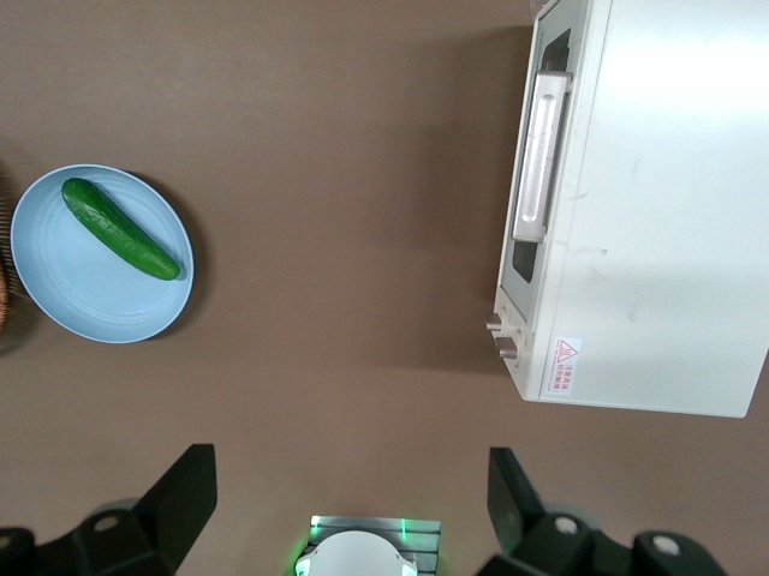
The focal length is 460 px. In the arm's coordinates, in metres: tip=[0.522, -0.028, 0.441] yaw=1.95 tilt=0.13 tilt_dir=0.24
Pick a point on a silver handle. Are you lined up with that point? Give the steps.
Silver handle: at (550, 84)
Spot straight below the gripper: (389, 240)
Offset right in the picture ≈ 0.132 m
Offset up in the picture ≈ 0.149 m
Picture right, in the arm's axes = (cos(yaw), sin(yaw)) = (cos(1.95), sin(1.95)) = (-0.370, 0.929)
Picture up, in the arm's axes = (-sin(yaw), cos(yaw)) = (-0.929, -0.370)
Move = offset right · picture right + offset up · picture up = 0.132 · (-0.370, 0.929) + 0.149 · (-0.929, -0.370) = (-0.187, 0.067) m
Target = tip + move = (0.522, -0.028) + (-0.187, 0.067) = (0.335, 0.039) m
Length of the move = √((-0.187)² + 0.067²) = 0.199 m
Lined up (within 0.02 m)? 0.199 ≥ 0.02, so no
